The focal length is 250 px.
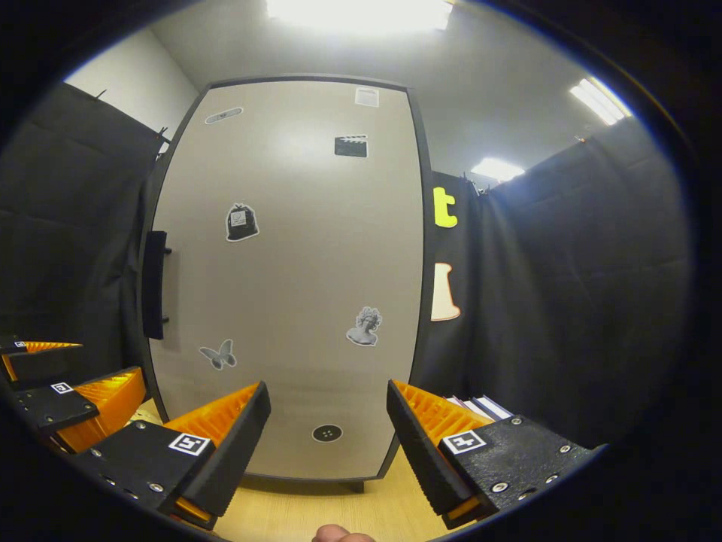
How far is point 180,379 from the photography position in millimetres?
221

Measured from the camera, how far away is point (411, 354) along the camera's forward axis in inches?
10.98

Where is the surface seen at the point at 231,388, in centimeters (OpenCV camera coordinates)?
(-15.9, 16.9, 23.7)

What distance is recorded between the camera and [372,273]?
27.3 cm

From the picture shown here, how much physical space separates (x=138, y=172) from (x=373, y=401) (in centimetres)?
130.8

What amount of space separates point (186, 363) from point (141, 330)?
82mm

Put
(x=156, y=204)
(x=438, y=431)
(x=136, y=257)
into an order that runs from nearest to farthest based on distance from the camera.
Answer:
(x=438, y=431) → (x=156, y=204) → (x=136, y=257)

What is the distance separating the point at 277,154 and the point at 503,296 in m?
0.868

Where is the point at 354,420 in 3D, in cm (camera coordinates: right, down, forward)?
(-0.1, 22.7, 26.5)

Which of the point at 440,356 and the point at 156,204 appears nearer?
the point at 156,204

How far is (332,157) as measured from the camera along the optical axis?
273mm

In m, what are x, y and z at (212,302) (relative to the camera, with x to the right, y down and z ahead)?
(-0.172, 0.042, 0.239)

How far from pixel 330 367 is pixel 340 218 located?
0.653 ft

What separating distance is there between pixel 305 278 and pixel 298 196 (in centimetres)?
10.9

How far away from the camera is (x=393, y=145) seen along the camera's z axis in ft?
0.938

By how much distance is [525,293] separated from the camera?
698 mm

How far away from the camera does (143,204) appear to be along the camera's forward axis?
683 millimetres

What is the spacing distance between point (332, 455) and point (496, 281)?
33.25 inches

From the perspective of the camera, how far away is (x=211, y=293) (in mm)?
240

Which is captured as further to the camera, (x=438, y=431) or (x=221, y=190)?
(x=221, y=190)

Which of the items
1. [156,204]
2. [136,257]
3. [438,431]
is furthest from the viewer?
[136,257]

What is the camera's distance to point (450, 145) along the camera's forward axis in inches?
60.34
